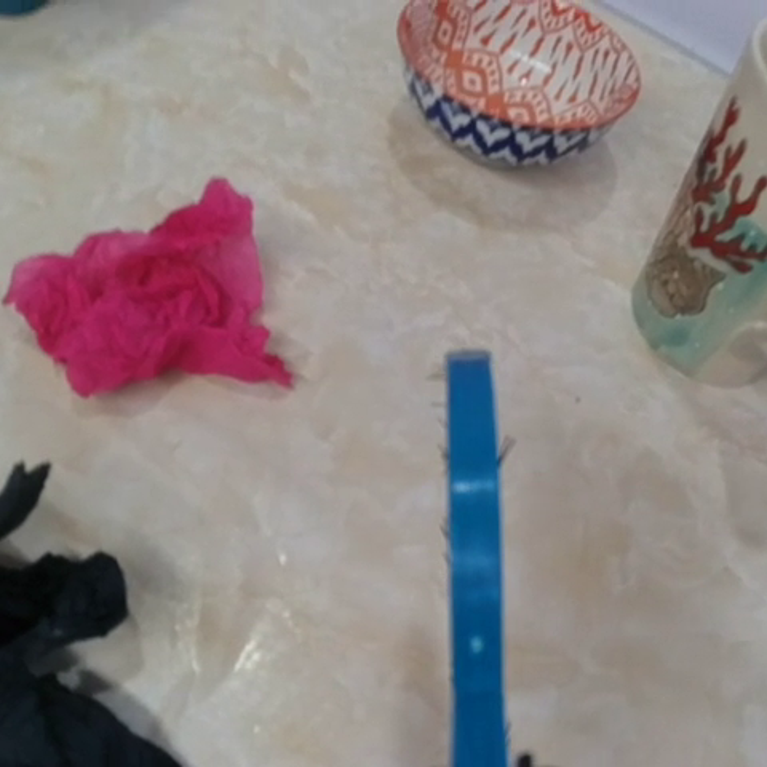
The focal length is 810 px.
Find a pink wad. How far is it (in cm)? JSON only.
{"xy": [141, 304], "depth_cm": 28.0}
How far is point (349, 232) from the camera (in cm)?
35.5
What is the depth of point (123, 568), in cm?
25.6
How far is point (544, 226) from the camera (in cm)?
38.4
